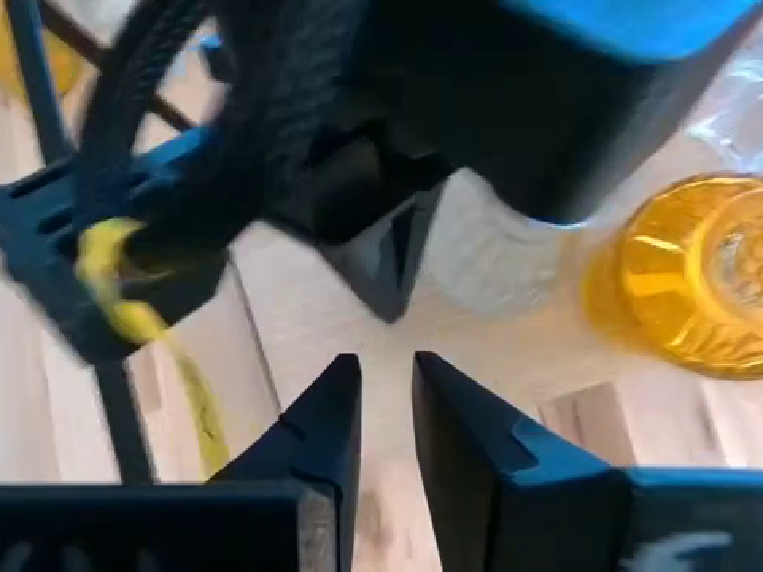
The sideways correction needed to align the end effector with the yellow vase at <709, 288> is 10 cm to the right.
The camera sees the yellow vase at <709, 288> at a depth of 16 cm.
